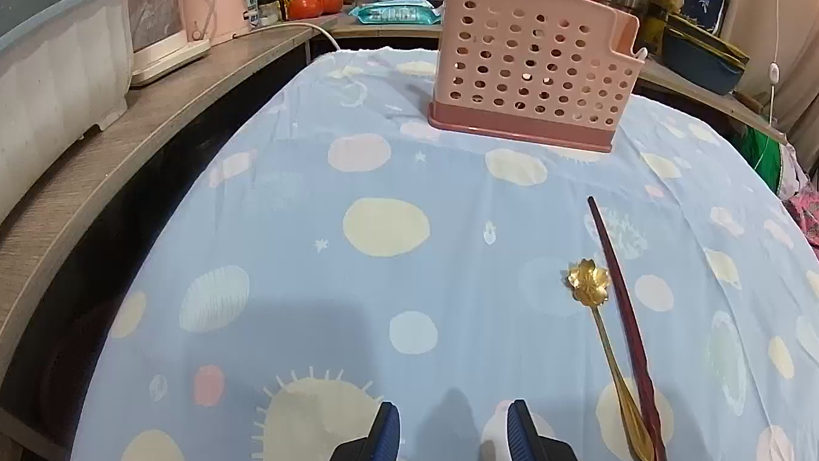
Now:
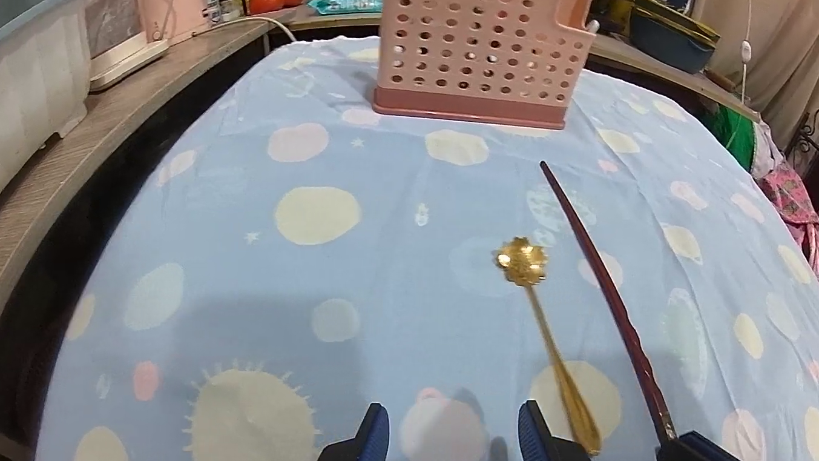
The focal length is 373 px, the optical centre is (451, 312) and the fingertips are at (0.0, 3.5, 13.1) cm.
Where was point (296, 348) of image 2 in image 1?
[373, 358]
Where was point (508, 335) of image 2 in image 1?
[575, 352]
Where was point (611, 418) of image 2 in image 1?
[665, 432]
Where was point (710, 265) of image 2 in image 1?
[747, 289]
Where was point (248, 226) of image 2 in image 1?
[315, 234]
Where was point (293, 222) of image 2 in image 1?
[362, 232]
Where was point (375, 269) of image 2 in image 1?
[448, 284]
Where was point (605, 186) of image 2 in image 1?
[653, 211]
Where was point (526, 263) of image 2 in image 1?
[593, 284]
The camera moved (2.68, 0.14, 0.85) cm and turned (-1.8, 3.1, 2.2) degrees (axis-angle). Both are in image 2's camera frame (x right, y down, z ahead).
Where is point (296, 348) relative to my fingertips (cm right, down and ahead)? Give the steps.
Same point in image 1: (373, 358)
Lens distortion: too large to triangulate
Depth by eye ≈ 16.1 cm
Right of the camera ≈ -7.2 cm
Down from the camera ≈ 1.6 cm
Offset = (right, down, depth) - fingertips = (-7.2, 1.6, 16.1) - (0.0, 3.5, 13.1) = (-7.2, -1.9, 3.0) cm
Would the fingertips close on that exact spot? no
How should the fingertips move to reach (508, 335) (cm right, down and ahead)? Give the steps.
Same point in image 1: (575, 352)
Lens distortion: too large to triangulate
Depth by eye ≈ 17.9 cm
Right of the camera = (x - centre x) · depth / focal length = (508 - 451) · 17.9 / 373 = 2.7 cm
Down from the camera = (y - centre y) · depth / focal length = (335 - 312) · 17.9 / 373 = 1.1 cm
Offset = (right, down, depth) - fingertips = (2.7, 1.1, 17.9) - (0.0, 3.5, 13.1) = (2.7, -2.4, 4.8) cm
Would the fingertips close on that exact spot? no
